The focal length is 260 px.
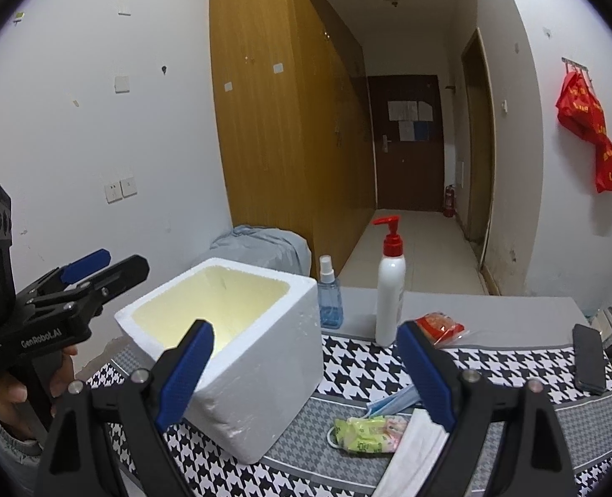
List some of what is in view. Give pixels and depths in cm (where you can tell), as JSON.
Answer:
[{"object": "green tissue pack", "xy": [367, 432], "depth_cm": 21.1}, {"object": "red snack packet", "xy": [440, 326], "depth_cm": 35.7}, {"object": "white mask", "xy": [413, 457], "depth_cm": 17.3}, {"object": "blue mask", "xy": [396, 401], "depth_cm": 24.3}, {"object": "blue spray bottle", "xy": [329, 299], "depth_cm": 41.5}, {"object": "black phone", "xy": [588, 357]}]

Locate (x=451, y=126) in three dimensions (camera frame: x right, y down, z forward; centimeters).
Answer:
(204.7, -172.3, 289.3)

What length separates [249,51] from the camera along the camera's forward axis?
1.176 meters

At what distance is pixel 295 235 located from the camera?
1515 millimetres

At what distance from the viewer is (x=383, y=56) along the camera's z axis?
2.822 m

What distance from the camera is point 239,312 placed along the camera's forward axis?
0.348 m

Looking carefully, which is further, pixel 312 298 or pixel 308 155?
pixel 308 155

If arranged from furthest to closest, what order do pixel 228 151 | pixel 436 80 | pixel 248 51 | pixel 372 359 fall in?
pixel 436 80
pixel 228 151
pixel 248 51
pixel 372 359

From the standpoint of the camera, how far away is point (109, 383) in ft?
1.006

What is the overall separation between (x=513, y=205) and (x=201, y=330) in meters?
1.749

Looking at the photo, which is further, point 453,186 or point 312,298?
point 453,186

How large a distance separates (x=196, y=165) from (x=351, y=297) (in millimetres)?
1278

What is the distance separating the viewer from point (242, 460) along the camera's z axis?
0.662ft

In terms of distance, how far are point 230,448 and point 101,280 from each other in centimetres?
20.4

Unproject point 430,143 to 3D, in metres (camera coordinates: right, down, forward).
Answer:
(1.775, -1.504, 3.133)

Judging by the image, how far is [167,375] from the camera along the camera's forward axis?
0.071 meters

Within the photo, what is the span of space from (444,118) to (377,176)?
54.59 inches

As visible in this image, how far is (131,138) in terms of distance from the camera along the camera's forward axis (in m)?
0.933
